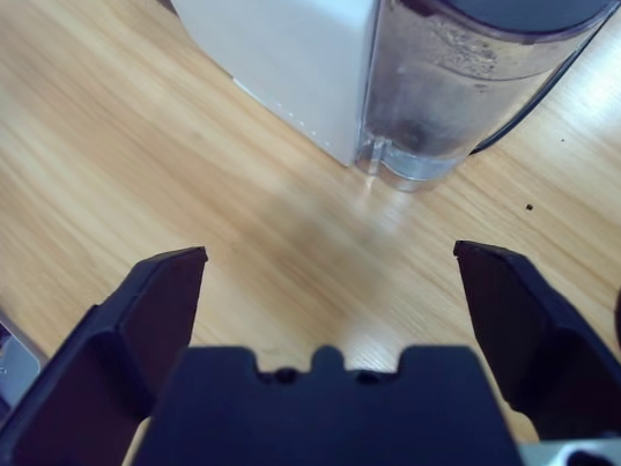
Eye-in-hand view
**Question:** What's the z-distance of the spot at pixel column 95, row 408 from the camera, in cm? No need to be exact.
**Answer:** 7 centimeters

**Question:** what is distance of the spot at pixel column 512, row 58 to the camera
I need it in cm. No need to be exact.
**Answer:** 12 centimeters

**Question:** Camera-wise, the spot at pixel column 100, row 272 or the spot at pixel column 348, row 111, which is closer?
**Answer:** the spot at pixel column 348, row 111

